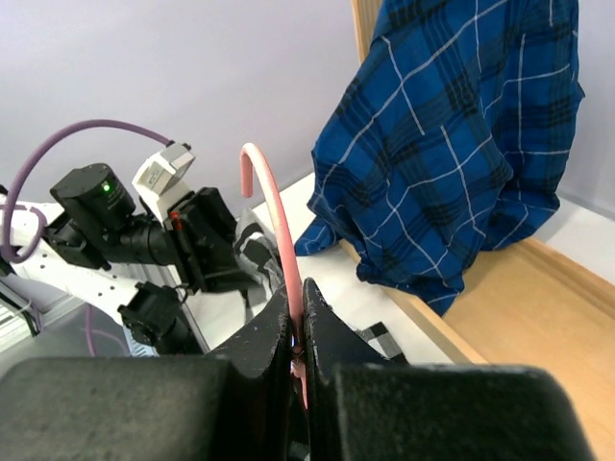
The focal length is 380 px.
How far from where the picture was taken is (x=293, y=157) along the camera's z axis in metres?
0.994

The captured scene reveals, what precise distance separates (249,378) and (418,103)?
0.427 metres

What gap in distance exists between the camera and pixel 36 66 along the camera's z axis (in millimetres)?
614

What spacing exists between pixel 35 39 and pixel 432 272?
0.722m

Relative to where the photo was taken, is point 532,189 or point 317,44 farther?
point 317,44

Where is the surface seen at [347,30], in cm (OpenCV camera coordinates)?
(9.4, -48.1, 88.3)

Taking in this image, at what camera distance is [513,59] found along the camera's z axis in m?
0.503

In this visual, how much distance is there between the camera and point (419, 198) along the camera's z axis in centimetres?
50.0

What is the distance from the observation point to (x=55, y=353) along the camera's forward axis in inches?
29.29

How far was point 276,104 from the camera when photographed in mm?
886

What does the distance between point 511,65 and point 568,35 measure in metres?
0.072

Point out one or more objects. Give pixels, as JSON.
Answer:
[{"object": "hook", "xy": [269, 192]}]

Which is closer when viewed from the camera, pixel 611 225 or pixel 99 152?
pixel 611 225

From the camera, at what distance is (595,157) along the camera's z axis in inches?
26.05

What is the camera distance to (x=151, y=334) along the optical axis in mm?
589

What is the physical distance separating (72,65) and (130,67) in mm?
92

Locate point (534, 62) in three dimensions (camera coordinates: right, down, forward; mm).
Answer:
(309, -232, 505)

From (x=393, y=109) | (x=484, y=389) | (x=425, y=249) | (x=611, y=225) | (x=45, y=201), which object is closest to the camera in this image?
(x=484, y=389)
